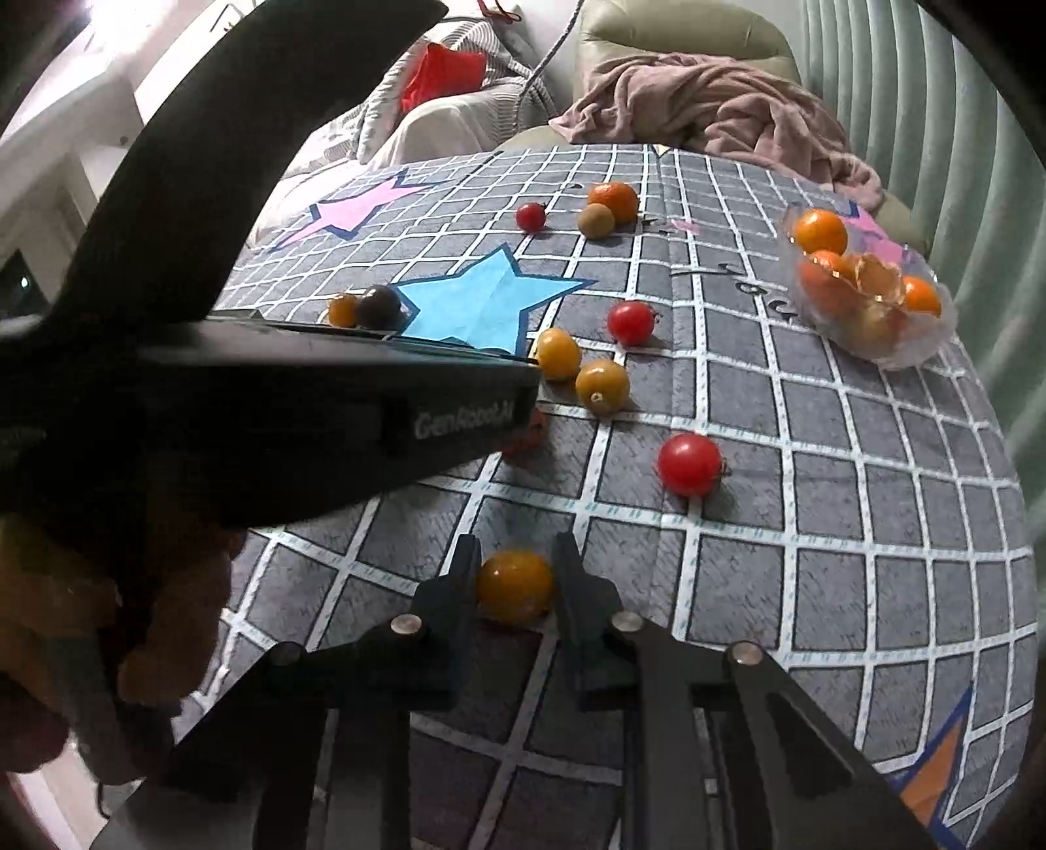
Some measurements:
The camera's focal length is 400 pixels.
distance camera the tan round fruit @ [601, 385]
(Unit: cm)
14.9 centimetres.
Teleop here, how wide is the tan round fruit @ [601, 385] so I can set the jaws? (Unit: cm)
2.2 centimetres.
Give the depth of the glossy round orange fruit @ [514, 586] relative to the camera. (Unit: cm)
10.6 centimetres.
